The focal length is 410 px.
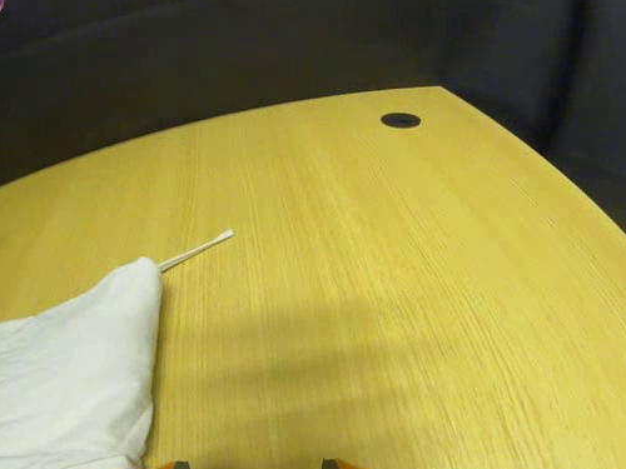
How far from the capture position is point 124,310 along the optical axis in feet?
0.914

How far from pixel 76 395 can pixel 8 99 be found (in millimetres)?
557

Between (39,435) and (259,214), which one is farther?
(259,214)

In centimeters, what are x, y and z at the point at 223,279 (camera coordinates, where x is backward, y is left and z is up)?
(-33.5, 7.6, -4.3)

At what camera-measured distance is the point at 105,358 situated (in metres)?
0.251

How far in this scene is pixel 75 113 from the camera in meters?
0.546

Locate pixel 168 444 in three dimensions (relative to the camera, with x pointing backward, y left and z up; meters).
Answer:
(-0.213, 0.090, -0.153)

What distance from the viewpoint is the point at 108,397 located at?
224 millimetres

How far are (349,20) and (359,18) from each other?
1.7 centimetres

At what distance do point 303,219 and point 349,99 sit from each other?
35.8cm

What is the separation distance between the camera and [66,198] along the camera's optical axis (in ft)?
1.650

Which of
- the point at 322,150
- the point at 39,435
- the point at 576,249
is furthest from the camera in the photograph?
the point at 322,150

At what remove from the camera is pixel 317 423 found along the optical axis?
223mm

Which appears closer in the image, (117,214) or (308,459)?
(308,459)

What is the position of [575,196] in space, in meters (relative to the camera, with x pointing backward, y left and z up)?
(-0.389, -0.302, 0.062)

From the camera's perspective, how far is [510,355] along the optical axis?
0.246 m

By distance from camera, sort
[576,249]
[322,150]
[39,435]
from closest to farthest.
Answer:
1. [39,435]
2. [576,249]
3. [322,150]

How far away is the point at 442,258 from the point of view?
0.335 meters

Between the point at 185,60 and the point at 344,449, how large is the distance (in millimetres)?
594

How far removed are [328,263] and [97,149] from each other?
51.1 cm

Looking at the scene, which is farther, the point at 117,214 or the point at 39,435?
the point at 117,214

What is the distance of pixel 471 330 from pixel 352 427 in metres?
0.117

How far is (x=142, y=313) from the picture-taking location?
27.8 cm
